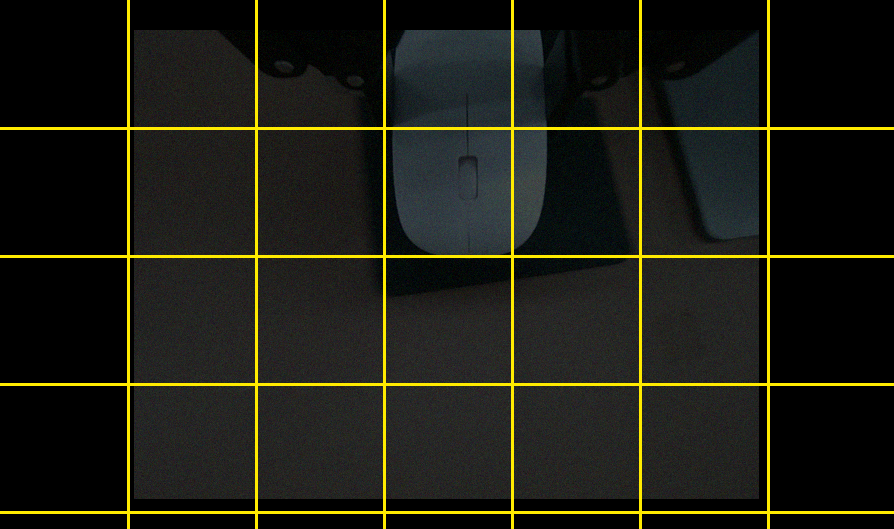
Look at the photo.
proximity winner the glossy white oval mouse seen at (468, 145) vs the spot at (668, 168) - the glossy white oval mouse seen at (468, 145)
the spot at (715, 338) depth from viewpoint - 225 mm
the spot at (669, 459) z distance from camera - 214 mm
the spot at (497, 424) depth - 225 mm
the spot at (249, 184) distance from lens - 267 mm
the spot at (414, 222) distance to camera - 149 mm
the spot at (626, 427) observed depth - 219 mm
